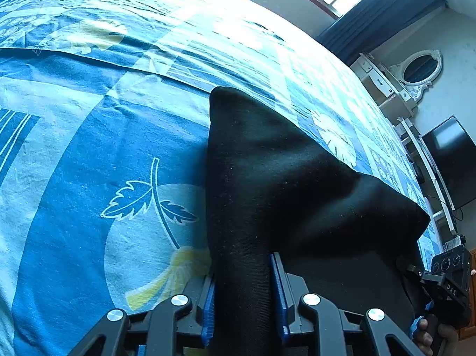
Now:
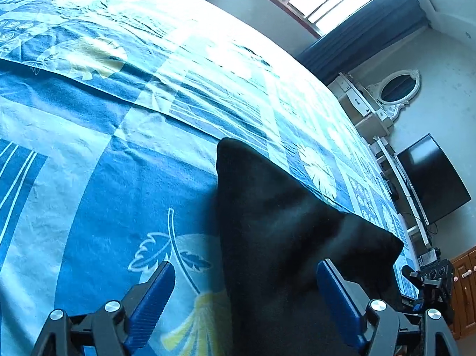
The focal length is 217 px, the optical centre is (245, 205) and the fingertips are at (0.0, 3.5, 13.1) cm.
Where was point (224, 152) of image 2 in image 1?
[215, 100]
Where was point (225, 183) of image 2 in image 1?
[214, 129]
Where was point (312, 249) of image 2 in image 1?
[315, 205]
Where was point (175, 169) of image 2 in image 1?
[165, 122]
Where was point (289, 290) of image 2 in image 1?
[280, 249]
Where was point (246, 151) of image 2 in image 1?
[237, 96]
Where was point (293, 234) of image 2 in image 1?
[287, 178]
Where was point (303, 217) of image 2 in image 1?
[302, 164]
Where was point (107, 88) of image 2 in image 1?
[105, 58]
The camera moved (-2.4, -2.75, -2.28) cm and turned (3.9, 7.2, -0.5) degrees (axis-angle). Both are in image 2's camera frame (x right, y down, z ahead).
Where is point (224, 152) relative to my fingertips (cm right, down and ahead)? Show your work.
In image 1: (215, 100)
Lens distortion: too large to triangulate
Depth: about 18.1 cm
Right of the camera: about -1.9 cm
Down from the camera: about -4.6 cm
From the fingertips = (right, down, depth) - fingertips = (-1.9, -4.6, 18.1) - (0.0, 3.5, 13.1) = (-1.9, -8.1, 5.0) cm
Is that point where the fingertips would close? no
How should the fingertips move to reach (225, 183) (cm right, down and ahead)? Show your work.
In image 1: (214, 129)
Lens distortion: too large to triangulate
Depth: about 17.3 cm
Right of the camera = (x - centre x) * depth / focal length = (225 - 245) * 17.3 / 217 = -1.6 cm
Down from the camera = (y - centre y) * depth / focal length = (183 - 205) * 17.3 / 217 = -1.8 cm
From the fingertips = (right, down, depth) - fingertips = (-1.6, -1.8, 17.3) - (0.0, 3.5, 13.1) = (-1.6, -5.3, 4.2) cm
Is that point where the fingertips would close? no
